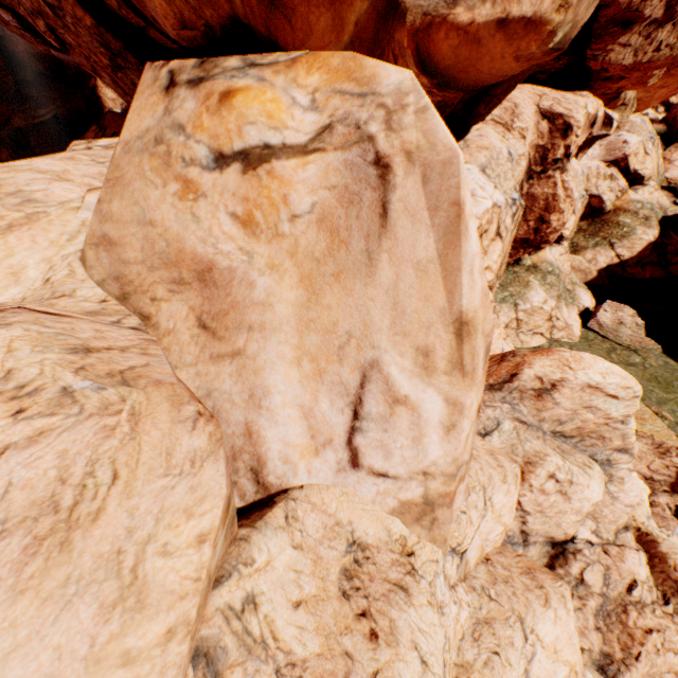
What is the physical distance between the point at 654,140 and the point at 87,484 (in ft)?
130

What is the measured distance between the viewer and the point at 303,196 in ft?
12.4

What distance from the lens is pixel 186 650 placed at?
2062mm

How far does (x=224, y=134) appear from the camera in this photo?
401cm

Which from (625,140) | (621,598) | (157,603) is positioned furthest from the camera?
(625,140)

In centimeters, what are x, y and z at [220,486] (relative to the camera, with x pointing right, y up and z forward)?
(-87, -108, 249)

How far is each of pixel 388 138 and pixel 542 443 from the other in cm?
759

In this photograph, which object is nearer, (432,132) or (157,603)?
(157,603)

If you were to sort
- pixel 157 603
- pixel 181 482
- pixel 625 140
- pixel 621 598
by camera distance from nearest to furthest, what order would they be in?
pixel 157 603
pixel 181 482
pixel 621 598
pixel 625 140

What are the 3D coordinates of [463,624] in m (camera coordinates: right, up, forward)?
(1.31, -3.00, 3.56)

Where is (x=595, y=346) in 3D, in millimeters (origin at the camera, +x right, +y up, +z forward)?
(13972, -432, 18438)

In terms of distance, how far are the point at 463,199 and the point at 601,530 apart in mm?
9772

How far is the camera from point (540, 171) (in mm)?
16094

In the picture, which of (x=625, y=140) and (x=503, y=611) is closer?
(x=503, y=611)

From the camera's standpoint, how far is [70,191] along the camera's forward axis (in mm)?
6098

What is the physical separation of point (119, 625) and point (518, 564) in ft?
14.8

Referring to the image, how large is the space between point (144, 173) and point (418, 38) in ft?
23.0

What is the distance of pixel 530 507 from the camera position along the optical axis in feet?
24.8

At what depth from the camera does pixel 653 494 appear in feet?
35.8

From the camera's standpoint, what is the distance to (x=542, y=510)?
296 inches

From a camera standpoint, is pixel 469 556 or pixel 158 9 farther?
pixel 158 9

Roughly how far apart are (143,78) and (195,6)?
18.0ft

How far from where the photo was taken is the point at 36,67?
30703mm
